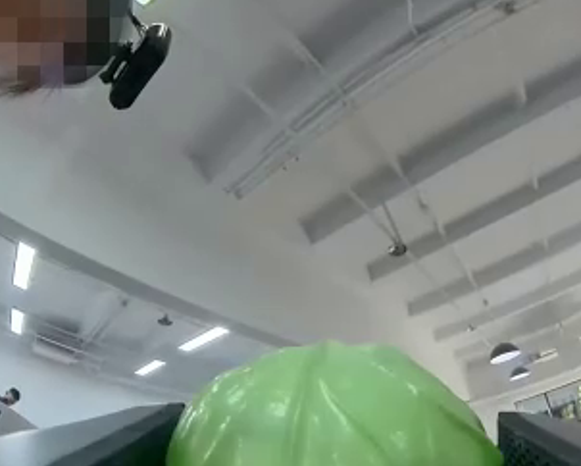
Distance of point <277, 203> from the lens in m? Just the number.
3.43
Distance of point <329, 228> from the lens in m? Just the number.
3.59
Distance of point <214, 116> from the lens in m? Just the number.
2.56
Distance of point <520, 197> from the lens in m? Just the number.
3.33
Distance of point <428, 230> from the lens in m? Just the number.
3.97
Distance of point <268, 87> from the lens in m? Just the number.
2.39
Please compute the straight-line distance between point <277, 203> and point <428, 230>. Report lengths in m. Just the number.
2.23
